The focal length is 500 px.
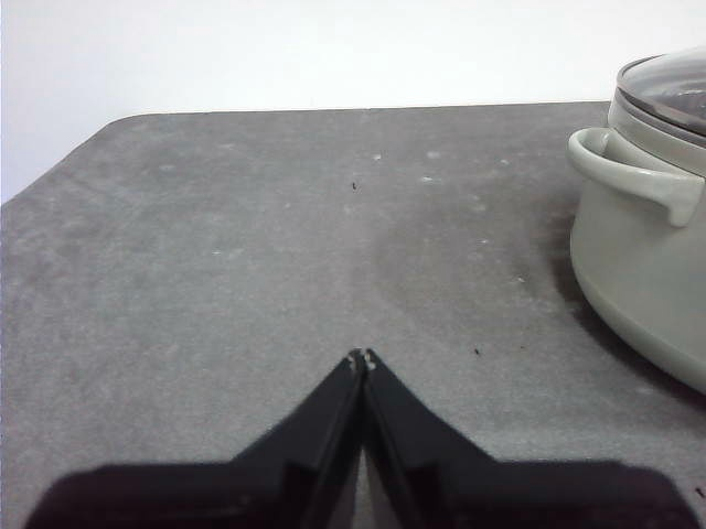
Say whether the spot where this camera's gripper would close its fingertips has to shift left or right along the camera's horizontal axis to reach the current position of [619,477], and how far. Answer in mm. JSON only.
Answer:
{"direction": "right", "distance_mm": 28}

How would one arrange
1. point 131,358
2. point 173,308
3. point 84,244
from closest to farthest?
point 131,358 → point 173,308 → point 84,244

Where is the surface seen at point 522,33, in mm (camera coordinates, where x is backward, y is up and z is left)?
(-709, 327, -227)

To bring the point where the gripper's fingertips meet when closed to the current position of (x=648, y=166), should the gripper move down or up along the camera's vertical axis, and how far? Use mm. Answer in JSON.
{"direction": "up", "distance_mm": 74}

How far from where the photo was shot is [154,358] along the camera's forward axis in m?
0.304

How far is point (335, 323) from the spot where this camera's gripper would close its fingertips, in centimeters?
19.8

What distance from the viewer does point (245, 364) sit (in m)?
0.298

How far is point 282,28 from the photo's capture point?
683 millimetres

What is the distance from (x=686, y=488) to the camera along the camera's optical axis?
227 millimetres

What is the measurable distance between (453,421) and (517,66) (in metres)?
0.627

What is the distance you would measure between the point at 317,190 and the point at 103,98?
41.8 centimetres

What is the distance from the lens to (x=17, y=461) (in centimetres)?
24.5

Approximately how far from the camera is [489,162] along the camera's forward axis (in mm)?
563

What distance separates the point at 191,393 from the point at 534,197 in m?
0.358

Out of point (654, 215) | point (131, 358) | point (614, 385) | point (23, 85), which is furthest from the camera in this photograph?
point (23, 85)

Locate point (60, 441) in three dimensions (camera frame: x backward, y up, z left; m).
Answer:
(-0.255, -0.090, 0.153)

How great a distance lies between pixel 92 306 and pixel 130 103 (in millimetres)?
481

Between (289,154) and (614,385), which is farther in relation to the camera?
(289,154)

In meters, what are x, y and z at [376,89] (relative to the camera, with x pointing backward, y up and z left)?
(-0.737, 0.258, -0.023)

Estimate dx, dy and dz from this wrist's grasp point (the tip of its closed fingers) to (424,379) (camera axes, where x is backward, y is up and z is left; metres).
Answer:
(-0.154, -0.039, -0.036)

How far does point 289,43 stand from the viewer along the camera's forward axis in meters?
0.694

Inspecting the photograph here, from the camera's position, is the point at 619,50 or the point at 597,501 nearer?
the point at 597,501

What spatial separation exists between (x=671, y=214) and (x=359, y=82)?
57.5cm

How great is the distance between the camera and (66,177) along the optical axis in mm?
542

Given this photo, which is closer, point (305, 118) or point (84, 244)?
point (84, 244)

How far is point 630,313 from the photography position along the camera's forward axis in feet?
0.889

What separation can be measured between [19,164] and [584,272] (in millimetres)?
804
